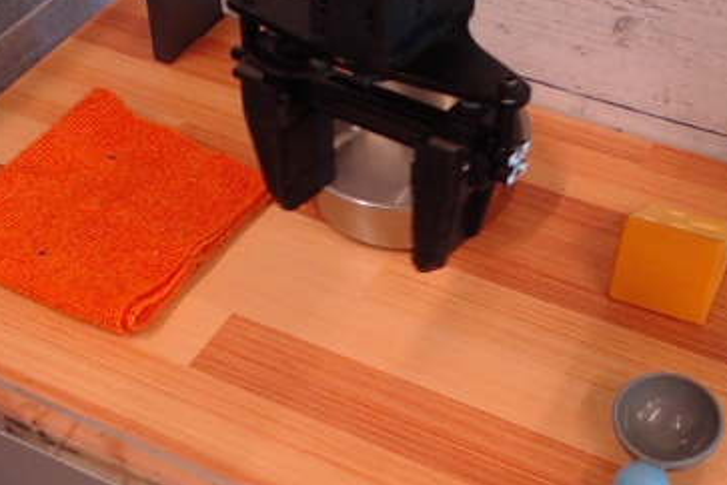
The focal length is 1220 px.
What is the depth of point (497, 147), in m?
0.336
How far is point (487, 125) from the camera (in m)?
0.339
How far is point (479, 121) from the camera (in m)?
0.333
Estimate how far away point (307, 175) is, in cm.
39.3
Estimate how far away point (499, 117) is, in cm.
33.0
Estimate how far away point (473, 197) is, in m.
0.370
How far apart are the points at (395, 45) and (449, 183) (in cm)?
4.1
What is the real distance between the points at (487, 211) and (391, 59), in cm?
6.2
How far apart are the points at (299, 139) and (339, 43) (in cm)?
5.0
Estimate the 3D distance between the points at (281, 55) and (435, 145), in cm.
6.2
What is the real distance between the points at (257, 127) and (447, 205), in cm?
7.0
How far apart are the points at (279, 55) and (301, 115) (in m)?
0.021
